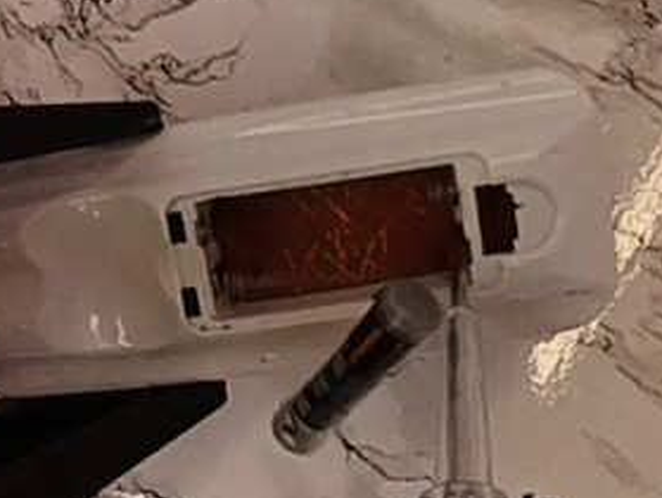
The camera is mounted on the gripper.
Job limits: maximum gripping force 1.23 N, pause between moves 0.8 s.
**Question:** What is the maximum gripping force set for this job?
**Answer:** 1.23 N

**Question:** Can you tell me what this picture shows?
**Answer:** A glossy white device with an open, reddish-brown battery compartment lies on a marble-patterned surface, with a battery and a clear rod-like tool beside the compartment and two dark gripper fingers at the left edge.

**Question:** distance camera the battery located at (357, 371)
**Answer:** ~13.4 centimeters

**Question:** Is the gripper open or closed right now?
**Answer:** Open

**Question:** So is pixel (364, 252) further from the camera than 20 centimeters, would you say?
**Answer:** no

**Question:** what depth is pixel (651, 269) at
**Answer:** ~20.2 centimeters

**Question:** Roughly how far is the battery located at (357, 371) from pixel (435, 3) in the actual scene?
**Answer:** ~13.0 centimeters

